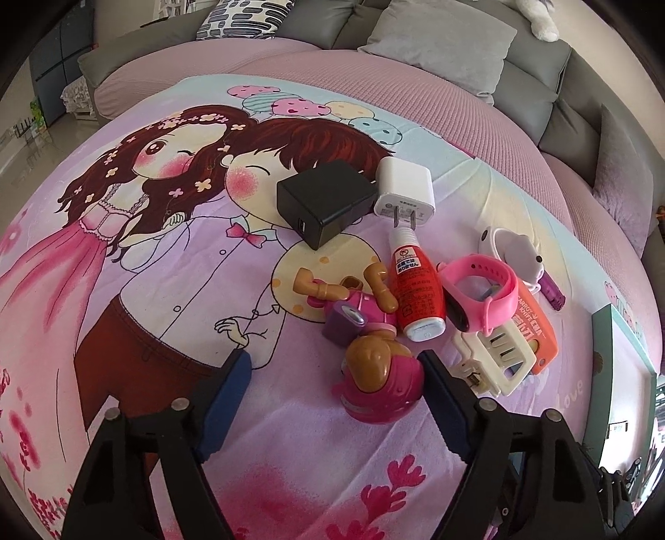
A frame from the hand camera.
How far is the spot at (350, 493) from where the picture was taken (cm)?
About 9.3 cm
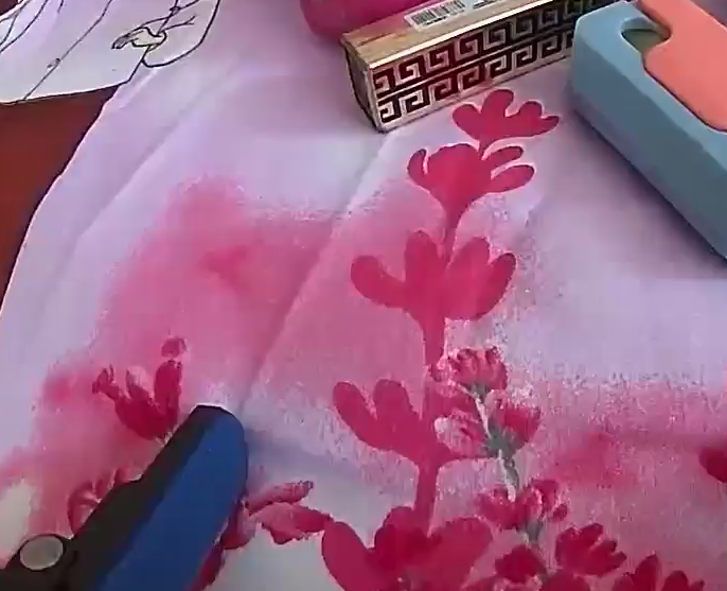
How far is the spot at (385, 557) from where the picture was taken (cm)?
About 10.0 cm
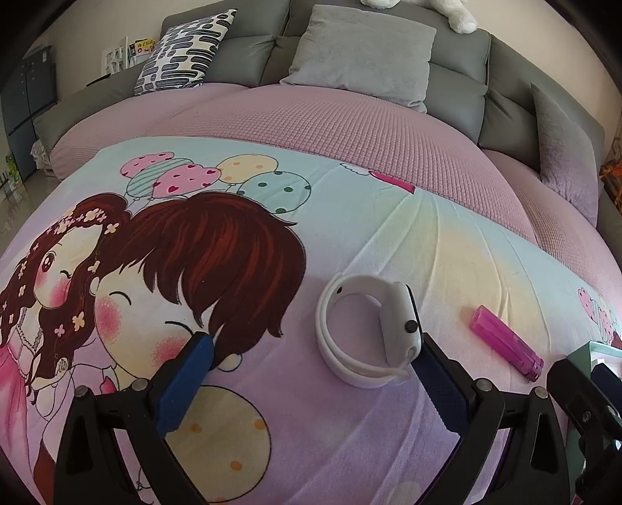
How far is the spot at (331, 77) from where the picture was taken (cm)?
About 47.7 cm
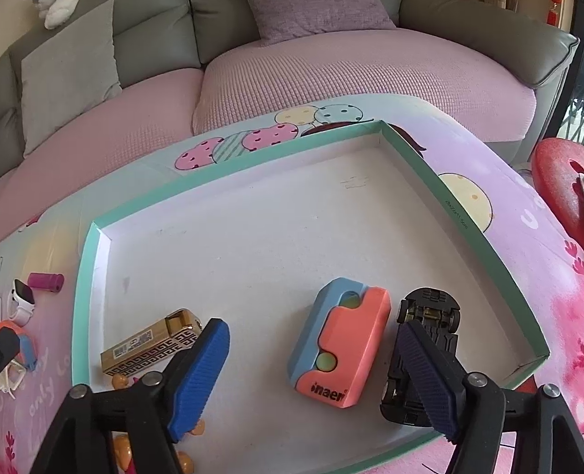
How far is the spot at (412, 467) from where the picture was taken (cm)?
About 10.4 cm
